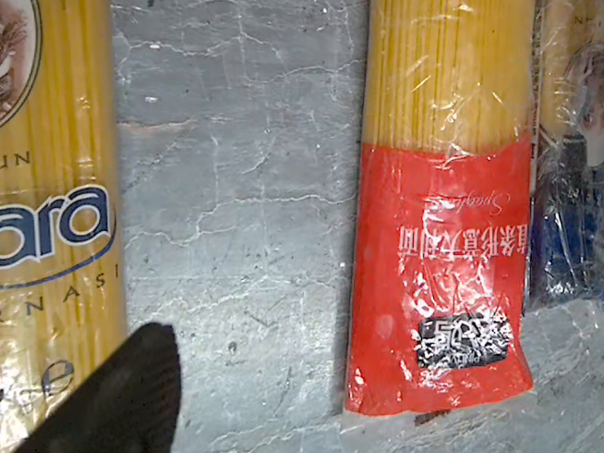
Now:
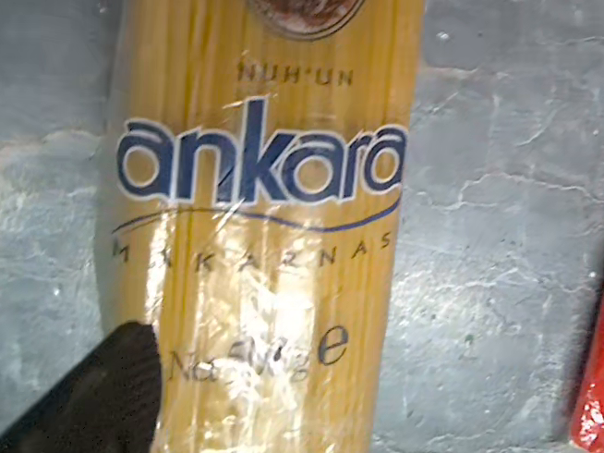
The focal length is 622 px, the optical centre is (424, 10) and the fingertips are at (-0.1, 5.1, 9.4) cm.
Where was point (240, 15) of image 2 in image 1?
out of view
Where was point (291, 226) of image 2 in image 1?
out of view
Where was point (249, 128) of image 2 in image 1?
out of view
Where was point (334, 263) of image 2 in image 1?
[44, 310]
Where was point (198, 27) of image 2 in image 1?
out of view
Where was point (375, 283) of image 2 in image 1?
[97, 318]
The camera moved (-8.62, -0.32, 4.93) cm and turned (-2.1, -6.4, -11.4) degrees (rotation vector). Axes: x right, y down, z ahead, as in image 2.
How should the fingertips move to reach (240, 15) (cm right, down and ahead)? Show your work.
Match in image 1: out of view, so can't triangulate
Depth by eye ~ 14.3 cm
Right of the camera = (x - centre x) * depth / focal length = (240 - 424) * 14.3 / 622 = -4.2 cm
Down from the camera = (y - centre y) * depth / focal length = (15 - 10) * 14.3 / 622 = 0.1 cm
Offset = (right, down, depth) - fingertips = (-4.2, 0.1, 14.3) - (-0.1, 5.1, 9.4) = (-4.1, -5.0, 4.9) cm
Between the fingers? no
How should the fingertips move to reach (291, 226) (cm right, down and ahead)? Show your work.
Match in image 1: out of view, so can't triangulate
Depth by eye ~ 15.0 cm
Right of the camera ~ -3.2 cm
Down from the camera ~ 4.9 cm
Offset = (right, down, depth) - fingertips = (-3.2, 4.9, 15.0) - (-0.1, 5.1, 9.4) = (-3.1, -0.2, 5.6) cm
Between the fingers? no
